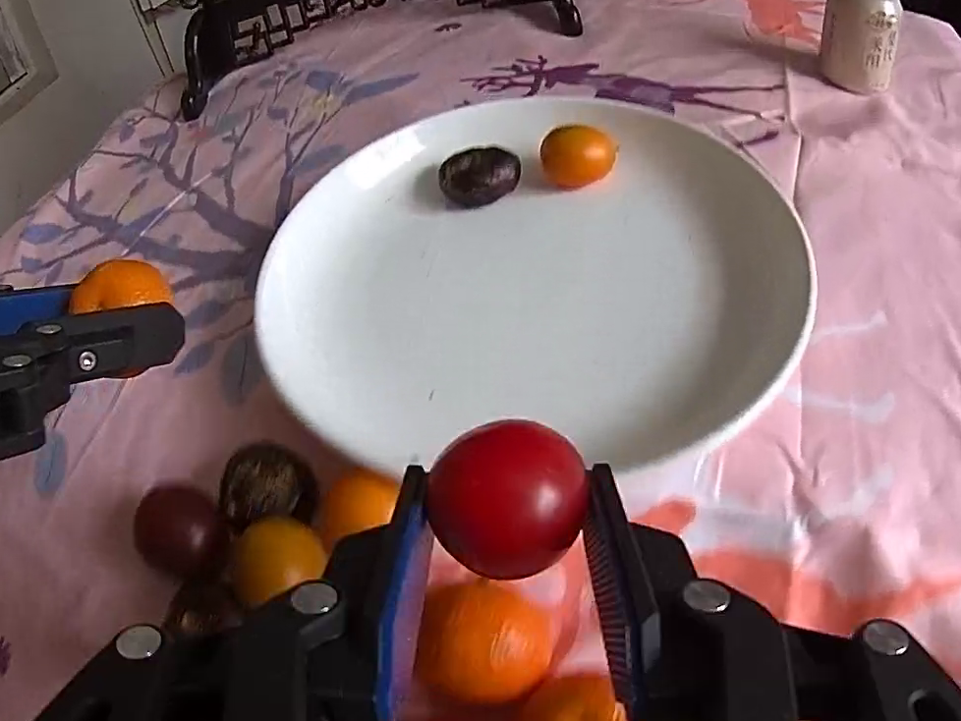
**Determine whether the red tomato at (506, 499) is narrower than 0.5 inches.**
Nope

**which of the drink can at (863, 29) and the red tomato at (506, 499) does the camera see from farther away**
The drink can

